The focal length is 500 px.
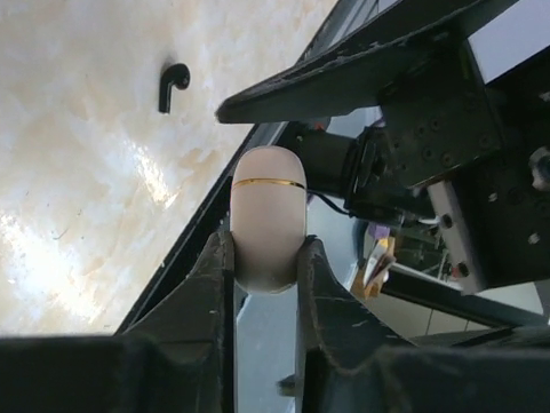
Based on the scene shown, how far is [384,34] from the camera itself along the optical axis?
0.16 meters

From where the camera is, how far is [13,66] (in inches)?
7.78

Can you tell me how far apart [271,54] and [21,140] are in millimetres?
256

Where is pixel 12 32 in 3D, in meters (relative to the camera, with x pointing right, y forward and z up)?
(-0.106, 0.193, 0.070)

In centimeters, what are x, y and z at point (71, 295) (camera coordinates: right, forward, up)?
(-11.1, 26.8, -4.8)

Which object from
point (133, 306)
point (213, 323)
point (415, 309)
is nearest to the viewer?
point (213, 323)

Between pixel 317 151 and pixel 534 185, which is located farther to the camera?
pixel 317 151

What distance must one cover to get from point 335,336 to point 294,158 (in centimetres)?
7.9

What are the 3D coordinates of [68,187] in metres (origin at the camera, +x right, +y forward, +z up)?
(-0.103, 0.244, 0.010)

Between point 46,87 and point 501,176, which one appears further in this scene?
point 46,87

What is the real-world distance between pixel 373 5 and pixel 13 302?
0.60 metres

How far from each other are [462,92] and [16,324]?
8.80 inches

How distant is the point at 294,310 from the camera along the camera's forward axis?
671 mm

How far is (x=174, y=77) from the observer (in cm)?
29.0

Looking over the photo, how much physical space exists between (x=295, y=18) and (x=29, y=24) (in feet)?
0.95

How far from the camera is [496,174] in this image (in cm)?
18.4

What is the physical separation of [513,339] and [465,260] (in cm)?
4.8

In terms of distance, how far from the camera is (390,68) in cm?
17.7

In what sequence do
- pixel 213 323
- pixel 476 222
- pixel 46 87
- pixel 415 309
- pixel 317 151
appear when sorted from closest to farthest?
pixel 213 323
pixel 476 222
pixel 46 87
pixel 317 151
pixel 415 309

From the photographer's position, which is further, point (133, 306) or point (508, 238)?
point (133, 306)

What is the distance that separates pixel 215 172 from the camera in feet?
1.25

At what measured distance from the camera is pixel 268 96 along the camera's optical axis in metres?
0.17

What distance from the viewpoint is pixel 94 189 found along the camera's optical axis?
10.33 inches
